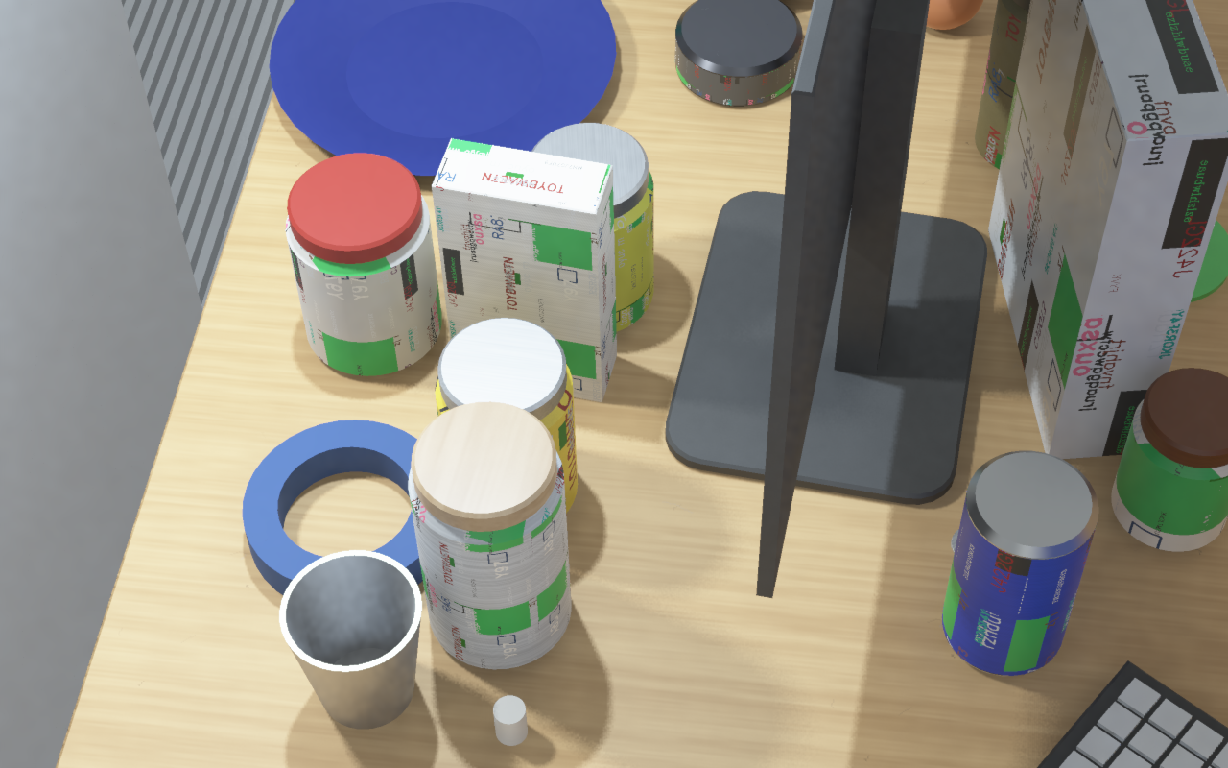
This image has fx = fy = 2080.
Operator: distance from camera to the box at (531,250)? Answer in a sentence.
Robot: The photo places the box at (531,250) at a depth of 45.1 in.
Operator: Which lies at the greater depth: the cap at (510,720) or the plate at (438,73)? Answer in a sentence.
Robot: Of the two, the cap at (510,720) and the plate at (438,73), the farther is the plate.
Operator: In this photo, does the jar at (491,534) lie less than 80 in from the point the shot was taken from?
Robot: Yes.
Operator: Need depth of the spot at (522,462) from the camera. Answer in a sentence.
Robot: The range from the camera to the spot at (522,462) is 40.6 in.
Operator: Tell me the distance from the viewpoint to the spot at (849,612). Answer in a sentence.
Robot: From the viewpoint of this photo, the spot at (849,612) is 45.1 in away.
